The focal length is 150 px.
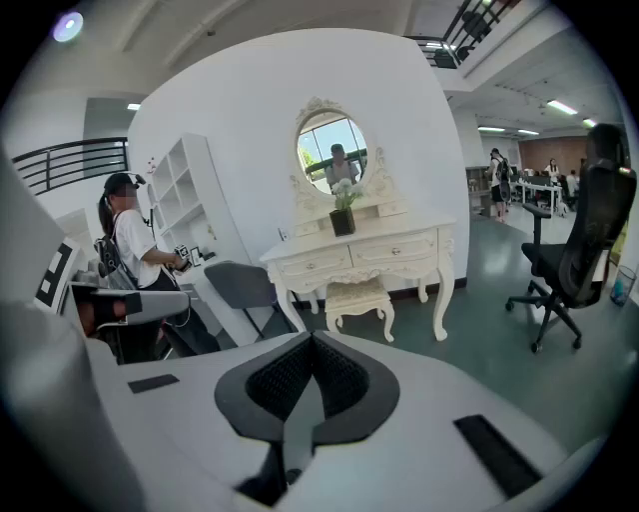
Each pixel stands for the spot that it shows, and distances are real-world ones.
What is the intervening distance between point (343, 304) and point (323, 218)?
0.53 metres

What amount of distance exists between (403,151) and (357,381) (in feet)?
3.69

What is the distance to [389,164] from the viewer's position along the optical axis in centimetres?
81.7

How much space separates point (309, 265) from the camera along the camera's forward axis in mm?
745

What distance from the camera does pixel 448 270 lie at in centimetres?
60.0

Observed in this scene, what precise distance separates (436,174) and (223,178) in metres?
1.62

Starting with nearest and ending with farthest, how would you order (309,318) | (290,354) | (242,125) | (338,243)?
(290,354) < (338,243) < (242,125) < (309,318)

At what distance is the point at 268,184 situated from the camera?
1.03 metres

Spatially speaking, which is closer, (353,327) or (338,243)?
(338,243)

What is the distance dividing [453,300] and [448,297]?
507 millimetres

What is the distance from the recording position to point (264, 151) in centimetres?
94.1

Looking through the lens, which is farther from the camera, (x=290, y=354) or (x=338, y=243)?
(x=338, y=243)

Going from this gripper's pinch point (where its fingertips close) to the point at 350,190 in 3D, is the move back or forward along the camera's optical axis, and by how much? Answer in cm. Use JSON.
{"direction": "forward", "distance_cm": 55.1}

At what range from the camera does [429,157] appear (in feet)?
2.44

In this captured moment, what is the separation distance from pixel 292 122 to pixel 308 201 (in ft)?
1.86

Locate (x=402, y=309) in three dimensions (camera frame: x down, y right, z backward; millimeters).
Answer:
(432, 672, -1101)

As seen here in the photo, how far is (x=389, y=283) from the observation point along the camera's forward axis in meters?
1.18

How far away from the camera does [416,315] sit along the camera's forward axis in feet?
3.28

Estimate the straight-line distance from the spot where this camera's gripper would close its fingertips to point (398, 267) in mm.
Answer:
659

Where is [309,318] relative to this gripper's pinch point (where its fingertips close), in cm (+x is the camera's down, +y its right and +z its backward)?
(52.7, -9.0, -124.2)

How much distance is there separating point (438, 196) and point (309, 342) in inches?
46.11

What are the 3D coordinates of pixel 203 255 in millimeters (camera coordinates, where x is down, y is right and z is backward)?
(-5, -1297, -1455)

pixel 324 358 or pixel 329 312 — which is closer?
pixel 324 358

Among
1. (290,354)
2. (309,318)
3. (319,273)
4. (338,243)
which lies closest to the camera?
(290,354)

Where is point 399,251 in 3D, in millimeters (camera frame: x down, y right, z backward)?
(-20, 351, -618)

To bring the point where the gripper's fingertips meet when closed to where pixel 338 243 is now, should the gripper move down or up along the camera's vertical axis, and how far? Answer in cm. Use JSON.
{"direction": "up", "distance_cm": 10.8}

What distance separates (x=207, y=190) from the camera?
102.0 cm
